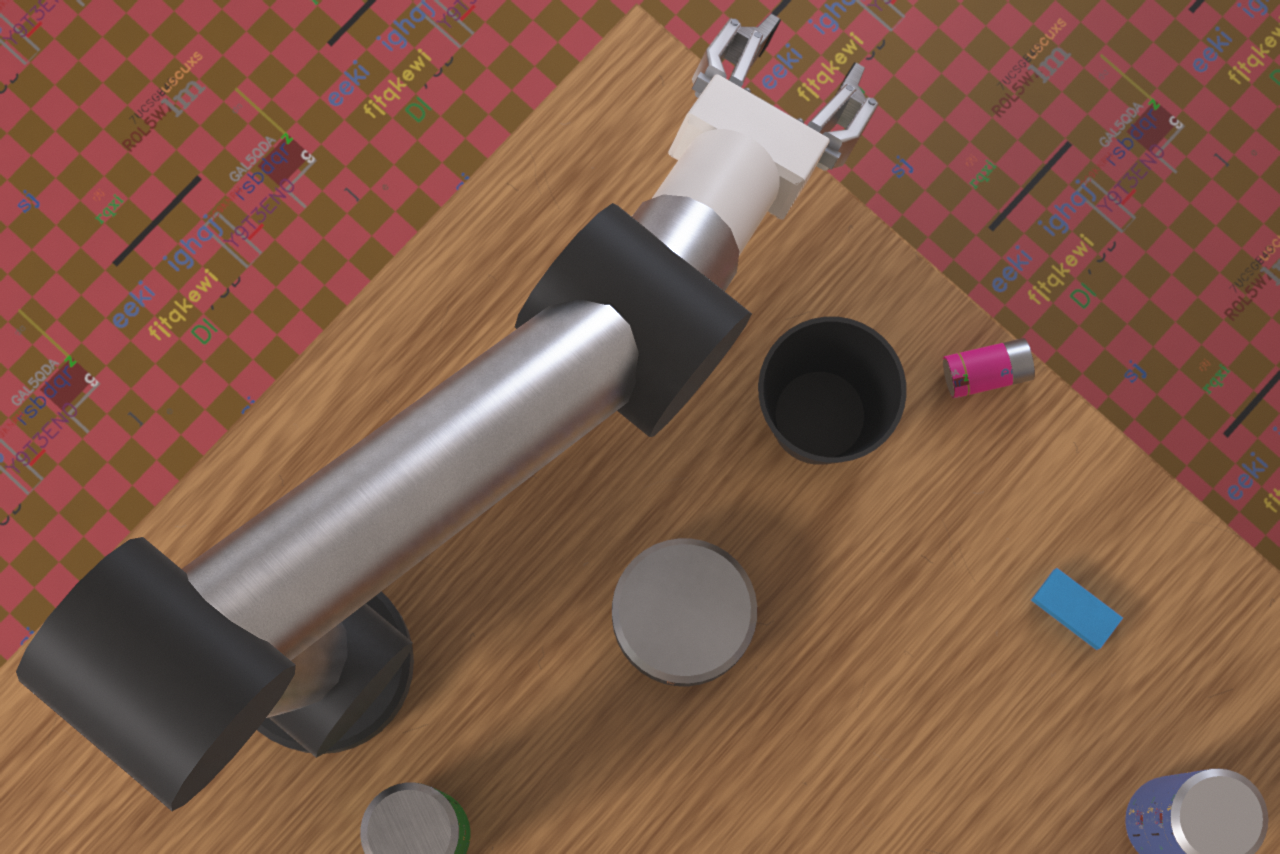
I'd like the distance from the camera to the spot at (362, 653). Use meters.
1.4 m, roughly.
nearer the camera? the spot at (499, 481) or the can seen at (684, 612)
That would be the spot at (499, 481).
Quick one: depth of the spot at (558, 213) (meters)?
Roughly 1.6 m.
